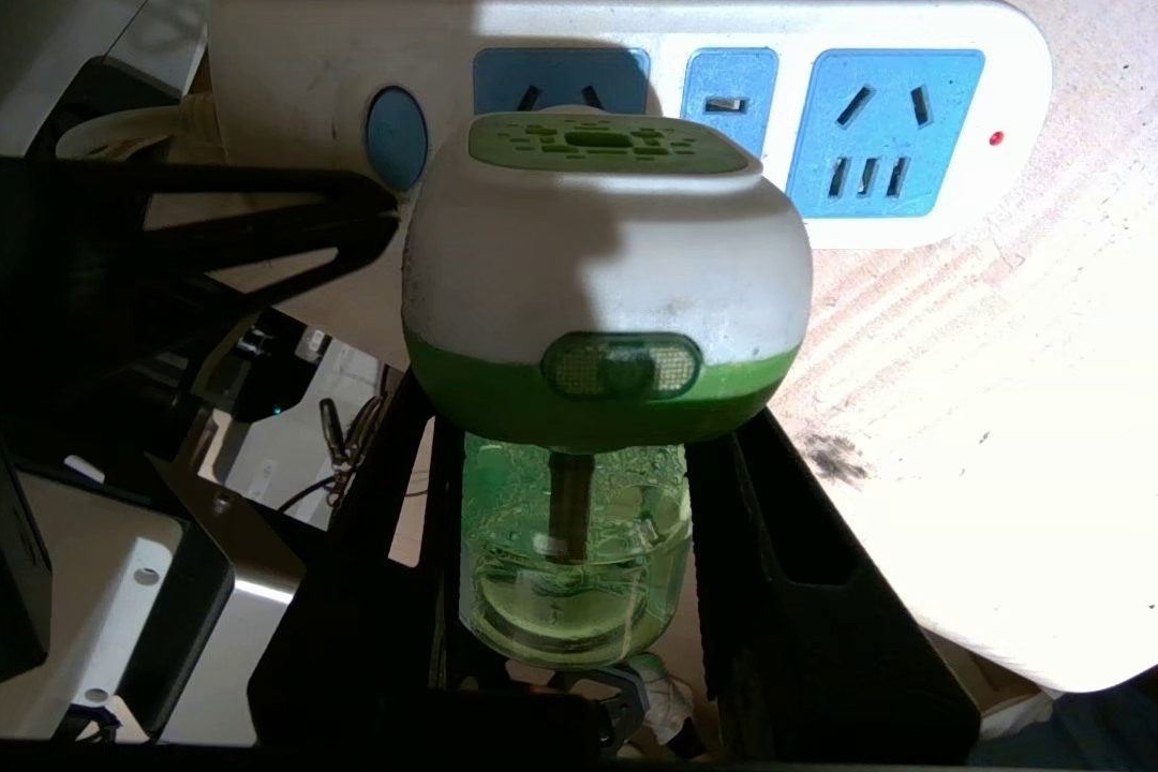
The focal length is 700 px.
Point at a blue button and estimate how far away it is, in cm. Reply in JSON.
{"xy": [396, 127], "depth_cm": 17.0}
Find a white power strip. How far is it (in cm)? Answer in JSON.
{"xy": [310, 55], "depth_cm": 16.1}
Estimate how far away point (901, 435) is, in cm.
24.3
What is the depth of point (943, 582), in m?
0.291
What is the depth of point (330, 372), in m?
0.818
